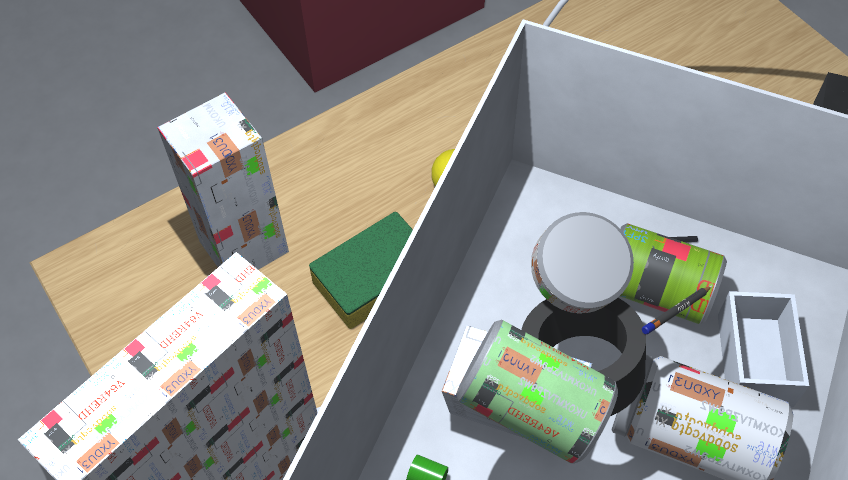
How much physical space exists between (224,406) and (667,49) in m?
0.77

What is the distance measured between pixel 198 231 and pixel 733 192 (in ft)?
1.85

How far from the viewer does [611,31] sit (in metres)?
1.27

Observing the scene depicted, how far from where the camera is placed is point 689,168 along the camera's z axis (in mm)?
1045

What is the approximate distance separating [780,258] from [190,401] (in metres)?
0.68

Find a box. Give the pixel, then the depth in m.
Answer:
[226, 182], 0.943 m

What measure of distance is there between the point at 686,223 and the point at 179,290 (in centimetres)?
55.7

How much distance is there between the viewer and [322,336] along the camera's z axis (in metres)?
1.04

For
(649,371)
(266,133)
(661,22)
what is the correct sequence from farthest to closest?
(266,133) > (661,22) > (649,371)

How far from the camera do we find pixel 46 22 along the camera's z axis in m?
2.34

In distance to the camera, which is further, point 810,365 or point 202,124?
point 810,365

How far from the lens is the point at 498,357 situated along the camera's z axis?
30.20 inches

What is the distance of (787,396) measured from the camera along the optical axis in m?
0.97

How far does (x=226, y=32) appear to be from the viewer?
2319 millimetres

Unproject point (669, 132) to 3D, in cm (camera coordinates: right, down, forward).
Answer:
(24.8, -10.9, 101.4)

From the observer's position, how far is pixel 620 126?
40.81 inches

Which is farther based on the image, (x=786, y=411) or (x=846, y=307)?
(x=846, y=307)

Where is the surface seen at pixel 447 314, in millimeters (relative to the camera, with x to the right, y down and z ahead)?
(25, 78, 1047)
